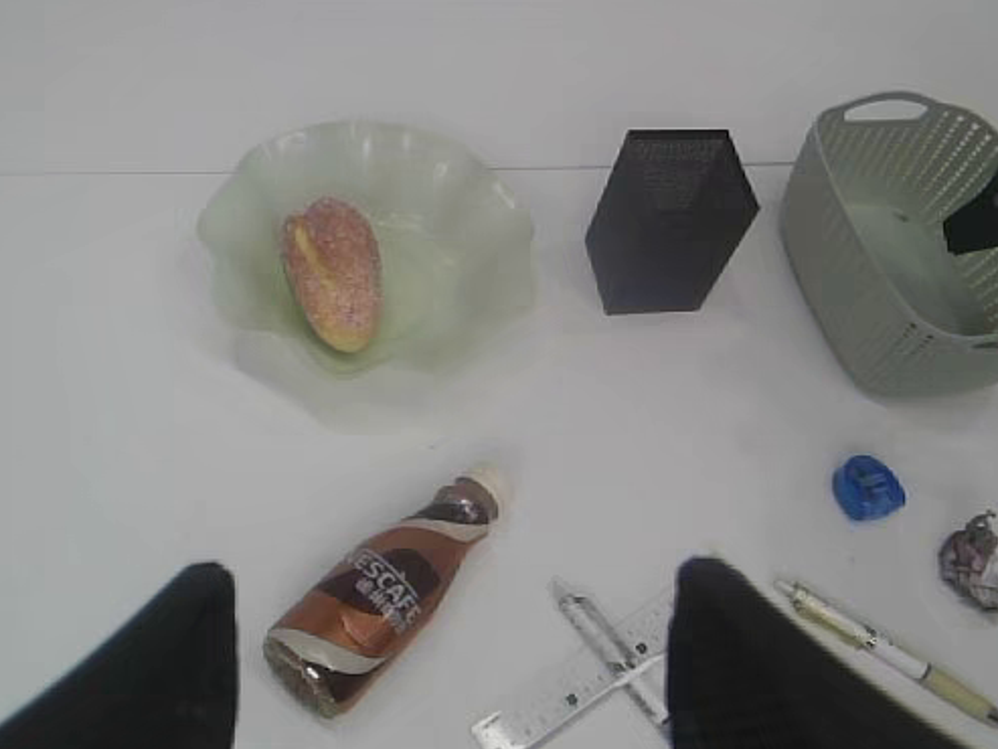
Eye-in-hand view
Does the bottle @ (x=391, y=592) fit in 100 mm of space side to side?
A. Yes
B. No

A.

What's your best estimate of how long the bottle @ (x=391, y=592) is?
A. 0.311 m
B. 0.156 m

B.

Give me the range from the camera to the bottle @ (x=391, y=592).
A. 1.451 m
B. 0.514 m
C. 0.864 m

B.

